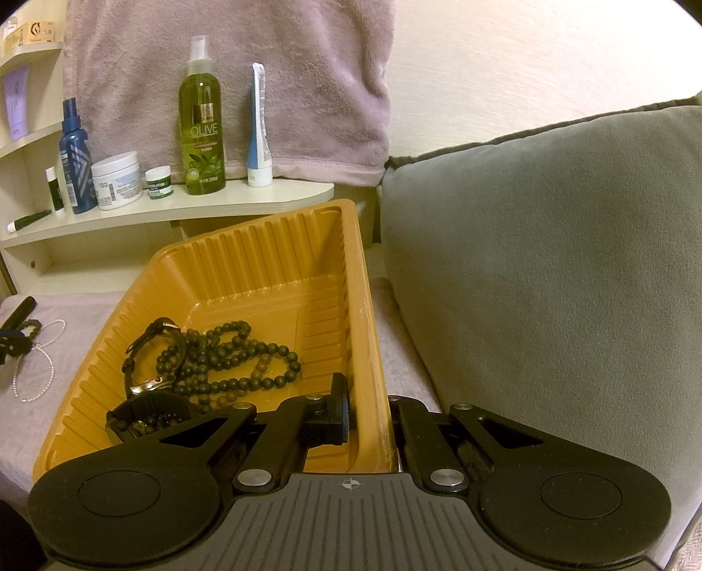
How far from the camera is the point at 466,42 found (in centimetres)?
29.8

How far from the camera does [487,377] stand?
0.620ft

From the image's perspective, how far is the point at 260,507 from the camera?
0.048 metres

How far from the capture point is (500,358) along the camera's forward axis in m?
0.182

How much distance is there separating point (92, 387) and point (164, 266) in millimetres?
157

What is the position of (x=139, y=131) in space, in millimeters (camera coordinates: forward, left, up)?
(294, 251, 207)

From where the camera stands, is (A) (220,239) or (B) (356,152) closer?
(A) (220,239)

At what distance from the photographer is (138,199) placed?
316 mm

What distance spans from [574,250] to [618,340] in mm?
54

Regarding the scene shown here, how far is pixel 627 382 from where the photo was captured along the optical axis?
11.8cm

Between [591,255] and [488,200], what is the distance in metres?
0.083

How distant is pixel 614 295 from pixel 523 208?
78mm

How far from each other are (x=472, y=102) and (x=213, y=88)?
31.5 centimetres

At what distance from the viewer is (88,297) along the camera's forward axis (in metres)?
0.315

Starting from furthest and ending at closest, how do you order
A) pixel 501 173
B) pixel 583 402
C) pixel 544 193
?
pixel 501 173 → pixel 544 193 → pixel 583 402

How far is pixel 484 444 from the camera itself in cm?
6.6

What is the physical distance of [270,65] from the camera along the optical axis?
27.3cm

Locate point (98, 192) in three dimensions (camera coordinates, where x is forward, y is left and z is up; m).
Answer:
(0.279, 0.288, 0.129)

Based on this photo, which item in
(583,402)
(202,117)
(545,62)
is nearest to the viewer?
(583,402)

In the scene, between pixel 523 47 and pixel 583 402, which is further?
pixel 523 47

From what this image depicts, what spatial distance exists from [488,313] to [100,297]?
409mm

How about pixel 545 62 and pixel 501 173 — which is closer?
pixel 501 173

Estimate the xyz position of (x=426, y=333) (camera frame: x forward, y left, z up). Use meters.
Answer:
(0.246, -0.059, -0.022)
